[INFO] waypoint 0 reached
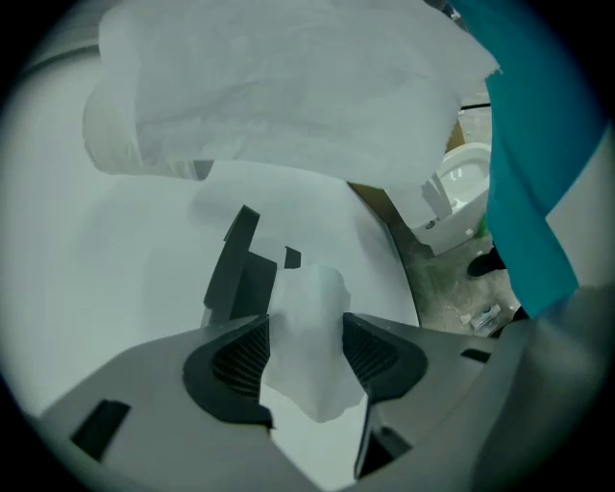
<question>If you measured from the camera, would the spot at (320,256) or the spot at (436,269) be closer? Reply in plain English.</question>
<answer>Depth-wise, of the spot at (320,256) and the spot at (436,269), the nearer is the spot at (320,256).</answer>
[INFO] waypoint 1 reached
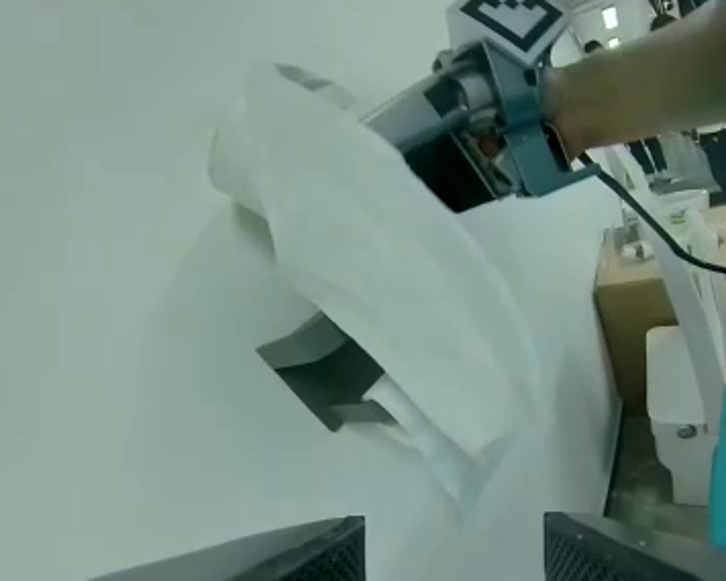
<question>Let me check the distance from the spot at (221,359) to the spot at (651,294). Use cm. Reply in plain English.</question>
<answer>The 3D distance between the spot at (221,359) and the spot at (651,294) comes to 103.9 cm.</answer>
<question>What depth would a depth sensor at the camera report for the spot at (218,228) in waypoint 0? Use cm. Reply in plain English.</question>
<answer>The camera is separated from the spot at (218,228) in waypoint 0 by 20.9 cm.</answer>
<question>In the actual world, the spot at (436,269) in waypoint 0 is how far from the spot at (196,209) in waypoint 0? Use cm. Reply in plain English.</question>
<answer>The distance of the spot at (436,269) in waypoint 0 from the spot at (196,209) in waypoint 0 is about 124.3 cm.</answer>
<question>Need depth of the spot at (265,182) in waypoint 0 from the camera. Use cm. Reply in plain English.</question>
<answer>The spot at (265,182) in waypoint 0 appears at a camera distance of 34.4 cm.</answer>
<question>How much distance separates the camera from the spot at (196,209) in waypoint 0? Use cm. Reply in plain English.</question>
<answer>In camera coordinates, the spot at (196,209) in waypoint 0 has a depth of 19.7 cm.</answer>
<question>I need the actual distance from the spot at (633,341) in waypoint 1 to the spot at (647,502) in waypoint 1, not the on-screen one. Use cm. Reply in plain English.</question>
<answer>The distance of the spot at (633,341) in waypoint 1 from the spot at (647,502) in waypoint 1 is about 59.0 cm.</answer>
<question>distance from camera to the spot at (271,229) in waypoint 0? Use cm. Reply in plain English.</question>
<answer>Relative to the camera, the spot at (271,229) in waypoint 0 sits at a depth of 28.5 cm.</answer>
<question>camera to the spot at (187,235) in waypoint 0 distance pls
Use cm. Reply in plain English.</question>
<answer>The z-distance from the camera to the spot at (187,235) in waypoint 0 is 17.2 cm.</answer>
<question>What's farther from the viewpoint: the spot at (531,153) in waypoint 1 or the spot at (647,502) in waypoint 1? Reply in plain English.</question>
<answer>In terms of distance to the camera, between the spot at (531,153) in waypoint 1 and the spot at (647,502) in waypoint 1 the larger belongs to the spot at (647,502) in waypoint 1.</answer>
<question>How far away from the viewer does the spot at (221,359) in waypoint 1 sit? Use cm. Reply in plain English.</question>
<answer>In camera coordinates, the spot at (221,359) in waypoint 1 has a depth of 22.8 cm.</answer>
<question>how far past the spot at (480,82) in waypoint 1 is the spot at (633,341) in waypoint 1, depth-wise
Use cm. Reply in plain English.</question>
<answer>How much farther the spot at (633,341) in waypoint 1 is than the spot at (480,82) in waypoint 1 from the camera: 56.3 cm.</answer>
